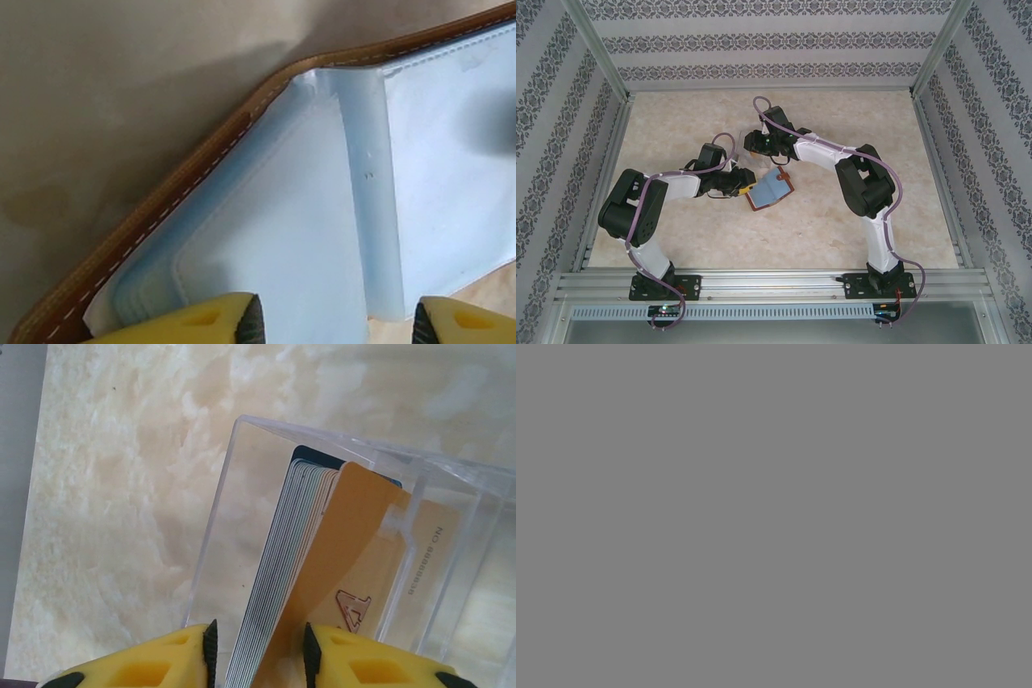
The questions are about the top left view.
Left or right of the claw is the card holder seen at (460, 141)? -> Right.
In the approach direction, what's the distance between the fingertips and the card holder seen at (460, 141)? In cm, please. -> 5.3 centimeters.
